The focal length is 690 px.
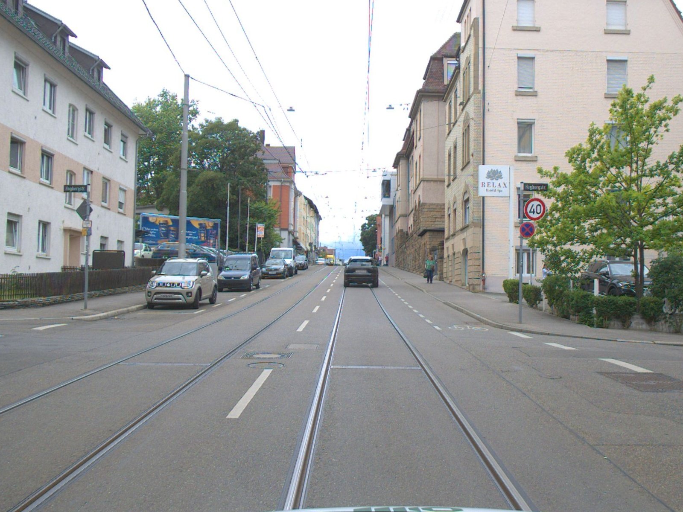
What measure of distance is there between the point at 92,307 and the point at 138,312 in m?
1.42

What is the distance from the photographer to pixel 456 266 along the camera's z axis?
1572 inches

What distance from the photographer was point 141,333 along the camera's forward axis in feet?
48.6

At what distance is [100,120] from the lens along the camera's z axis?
3540cm

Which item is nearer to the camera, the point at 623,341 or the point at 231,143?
the point at 623,341

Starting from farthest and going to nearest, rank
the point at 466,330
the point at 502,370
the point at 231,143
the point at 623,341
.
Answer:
the point at 231,143 → the point at 466,330 → the point at 623,341 → the point at 502,370

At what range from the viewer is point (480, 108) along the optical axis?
3494cm

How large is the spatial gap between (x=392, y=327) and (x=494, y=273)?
62.5 feet

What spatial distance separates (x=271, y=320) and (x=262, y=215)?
52.9 meters

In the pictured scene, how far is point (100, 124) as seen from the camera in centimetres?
3536

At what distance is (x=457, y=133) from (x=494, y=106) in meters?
5.94

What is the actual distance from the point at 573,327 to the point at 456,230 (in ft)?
81.3

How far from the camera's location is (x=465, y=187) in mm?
37260

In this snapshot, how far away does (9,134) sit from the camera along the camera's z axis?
26.2m

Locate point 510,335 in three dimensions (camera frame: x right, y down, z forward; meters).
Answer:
(3.85, 1.72, 15.54)

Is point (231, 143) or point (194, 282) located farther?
point (231, 143)

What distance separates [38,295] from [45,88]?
41.1 ft

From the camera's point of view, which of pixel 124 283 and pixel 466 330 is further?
pixel 124 283

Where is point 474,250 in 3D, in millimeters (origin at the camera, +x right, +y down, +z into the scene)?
(6712, -273, 34554)

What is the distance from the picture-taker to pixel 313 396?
7.93m

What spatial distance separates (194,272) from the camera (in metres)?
25.0

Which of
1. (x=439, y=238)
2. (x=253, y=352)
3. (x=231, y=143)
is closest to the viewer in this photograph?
(x=253, y=352)

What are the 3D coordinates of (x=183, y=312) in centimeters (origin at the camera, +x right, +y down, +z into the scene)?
(-489, 165, 2158)
